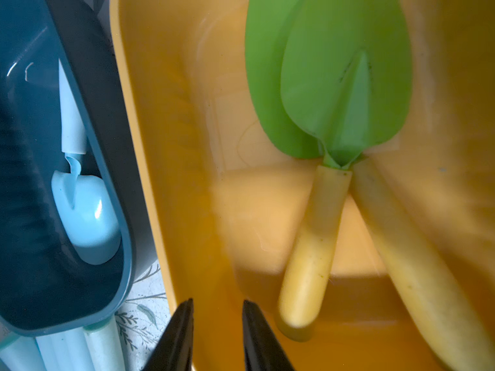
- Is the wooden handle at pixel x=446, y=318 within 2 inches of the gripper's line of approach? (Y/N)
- N
